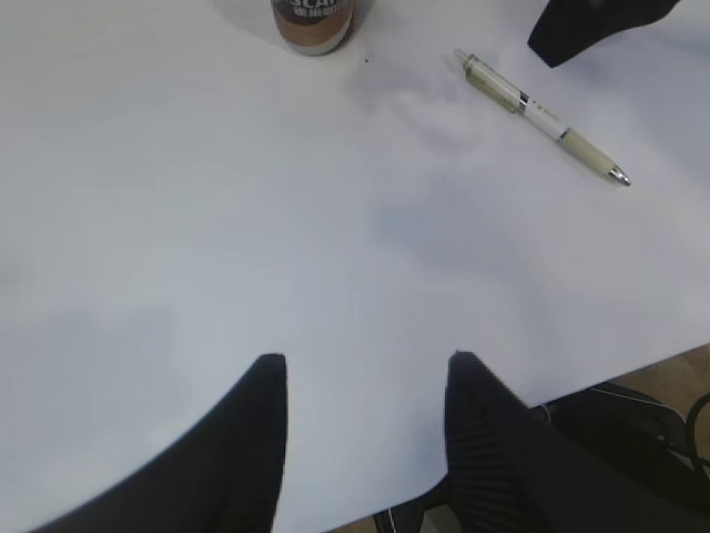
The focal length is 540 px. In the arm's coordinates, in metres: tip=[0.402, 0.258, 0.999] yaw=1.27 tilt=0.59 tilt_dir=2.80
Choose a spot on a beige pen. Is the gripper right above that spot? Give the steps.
Beige pen: pixel (482, 77)
Where the gripper would land: (352, 381)
Error right in the image ≈ 0.086 m
Error up in the image ≈ 0.202 m
Image right, in the arm's axes = (cos(yaw), sin(yaw)) = (cos(1.27), sin(1.27)) = (0.296, 0.955)
Image up, in the arm's axes = (-sin(yaw), cos(yaw)) = (-0.955, 0.296)
Move = error right × image right + error up × image up = 0.086 × (0.296, 0.955) + 0.202 × (-0.955, 0.296) = (-0.167, 0.142) m
Target = tip + move = (0.402, 0.258) + (-0.167, 0.142) = (0.235, 0.400) m
Distance to move = √((-0.167)² + 0.142²) = 0.219 m
Lined up (within 0.02 m)? 0.219 ≥ 0.02, so no
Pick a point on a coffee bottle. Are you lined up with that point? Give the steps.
Coffee bottle: pixel (314, 27)
Where the gripper would land: (352, 381)
Error right in the image ≈ -0.026 m
Error up in the image ≈ 0.218 m
Image right, in the arm's axes = (cos(yaw), sin(yaw)) = (cos(1.27), sin(1.27)) = (0.296, 0.955)
Image up, in the arm's axes = (-sin(yaw), cos(yaw)) = (-0.955, 0.296)
Move = error right × image right + error up × image up = -0.026 × (0.296, 0.955) + 0.218 × (-0.955, 0.296) = (-0.216, 0.040) m
Target = tip + move = (0.402, 0.258) + (-0.216, 0.040) = (0.186, 0.298) m
Distance to move = √((-0.216)² + 0.040²) = 0.220 m
Lined up (within 0.02 m)? 0.220 ≥ 0.02, so no
